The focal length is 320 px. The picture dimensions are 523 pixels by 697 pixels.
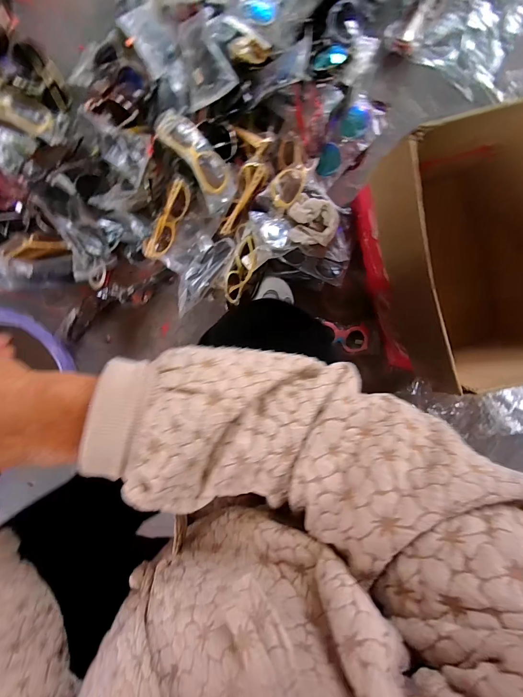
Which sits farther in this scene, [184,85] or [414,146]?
[184,85]

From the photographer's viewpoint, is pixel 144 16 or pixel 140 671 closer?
pixel 140 671

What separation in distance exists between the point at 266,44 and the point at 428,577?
0.73 meters

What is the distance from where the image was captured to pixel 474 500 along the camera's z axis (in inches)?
5.64

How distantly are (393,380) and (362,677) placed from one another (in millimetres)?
662

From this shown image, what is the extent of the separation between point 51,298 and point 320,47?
699mm

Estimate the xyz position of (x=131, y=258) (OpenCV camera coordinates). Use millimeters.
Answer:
(-260, -179, 635)

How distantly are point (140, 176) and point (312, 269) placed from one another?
0.36 m

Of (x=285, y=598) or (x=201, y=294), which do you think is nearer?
(x=285, y=598)

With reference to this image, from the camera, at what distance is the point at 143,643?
0.606ft

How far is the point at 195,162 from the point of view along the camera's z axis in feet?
1.82

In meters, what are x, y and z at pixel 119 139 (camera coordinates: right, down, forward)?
(-0.246, -0.365, 0.554)

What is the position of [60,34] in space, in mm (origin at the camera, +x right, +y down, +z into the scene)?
(-401, -627, 634)

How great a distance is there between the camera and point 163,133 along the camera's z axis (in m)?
0.54

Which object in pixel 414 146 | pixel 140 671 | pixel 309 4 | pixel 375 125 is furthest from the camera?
pixel 375 125

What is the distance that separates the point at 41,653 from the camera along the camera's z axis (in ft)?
0.80

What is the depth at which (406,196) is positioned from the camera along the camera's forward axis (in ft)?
1.47

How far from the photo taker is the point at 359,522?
155mm

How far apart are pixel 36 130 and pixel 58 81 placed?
11.5 cm

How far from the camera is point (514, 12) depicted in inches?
25.08

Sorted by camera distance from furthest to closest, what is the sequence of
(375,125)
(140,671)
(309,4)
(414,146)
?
(375,125)
(309,4)
(414,146)
(140,671)

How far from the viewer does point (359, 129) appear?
2.018ft

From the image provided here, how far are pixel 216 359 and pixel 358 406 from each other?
92 millimetres
